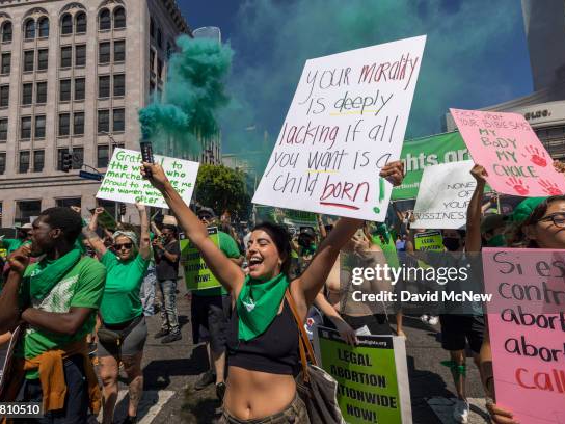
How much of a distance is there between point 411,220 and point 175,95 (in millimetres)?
29873

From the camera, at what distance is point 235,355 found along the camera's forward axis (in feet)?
6.56

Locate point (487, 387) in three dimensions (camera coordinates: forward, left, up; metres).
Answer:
(1.72, -1.01, -0.86)

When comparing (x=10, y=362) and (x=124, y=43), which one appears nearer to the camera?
(x=10, y=362)

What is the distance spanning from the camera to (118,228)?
492cm

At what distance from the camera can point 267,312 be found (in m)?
1.95

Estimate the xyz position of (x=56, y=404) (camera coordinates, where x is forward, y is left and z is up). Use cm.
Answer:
(213, 138, -118)

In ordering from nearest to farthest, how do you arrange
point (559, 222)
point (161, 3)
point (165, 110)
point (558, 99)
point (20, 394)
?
point (559, 222), point (20, 394), point (165, 110), point (161, 3), point (558, 99)

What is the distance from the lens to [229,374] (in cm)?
204

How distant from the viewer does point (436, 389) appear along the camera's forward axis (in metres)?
4.18

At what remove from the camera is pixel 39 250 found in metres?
2.30

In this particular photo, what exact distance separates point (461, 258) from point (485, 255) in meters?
0.53

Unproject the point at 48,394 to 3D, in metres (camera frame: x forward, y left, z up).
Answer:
(2.12, 1.43, -1.11)

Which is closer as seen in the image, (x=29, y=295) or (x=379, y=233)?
(x=29, y=295)

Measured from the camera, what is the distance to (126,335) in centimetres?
351

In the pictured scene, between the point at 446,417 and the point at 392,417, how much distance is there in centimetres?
182

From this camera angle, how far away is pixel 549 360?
140cm

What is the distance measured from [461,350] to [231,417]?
2691 mm

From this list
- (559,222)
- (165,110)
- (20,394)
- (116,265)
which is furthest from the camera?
(165,110)

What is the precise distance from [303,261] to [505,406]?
5309mm

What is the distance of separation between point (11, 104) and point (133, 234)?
4125 centimetres

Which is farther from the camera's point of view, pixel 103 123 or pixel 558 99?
pixel 558 99

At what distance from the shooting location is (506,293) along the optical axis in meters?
1.54
